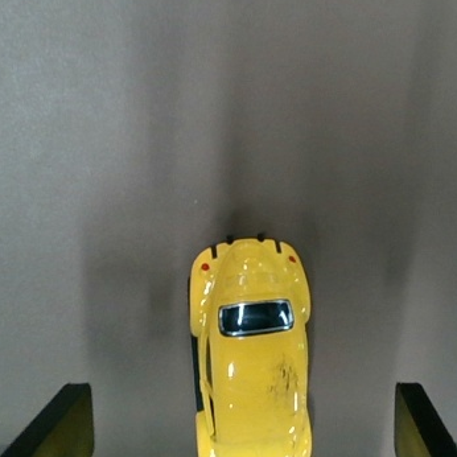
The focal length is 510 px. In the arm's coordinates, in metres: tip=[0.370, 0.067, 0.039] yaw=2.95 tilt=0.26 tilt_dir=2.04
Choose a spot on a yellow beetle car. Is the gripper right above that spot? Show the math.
Yellow beetle car: pixel (248, 287)
Where the gripper would land: (239, 360)
Error right in the image ≈ 0.006 m
Error up in the image ≈ 0.024 m
Image right, in the arm's axes = (cos(yaw), sin(yaw)) = (cos(2.95), sin(2.95)) = (-0.982, 0.190)
Image up, in the arm's axes = (-sin(yaw), cos(yaw)) = (-0.190, -0.982)
Move = error right * image right + error up * image up = 0.006 * (-0.982, 0.190) + 0.024 * (-0.190, -0.982) = (-0.010, -0.022) m
New position = tip + move = (0.370, 0.067) + (-0.010, -0.022) = (0.360, 0.045) m
Length of the move = sqrt((-0.010)^2 + (-0.022)^2) = 0.024 m
Lined up (within 0.02 m)? 0.024 >= 0.02, so no
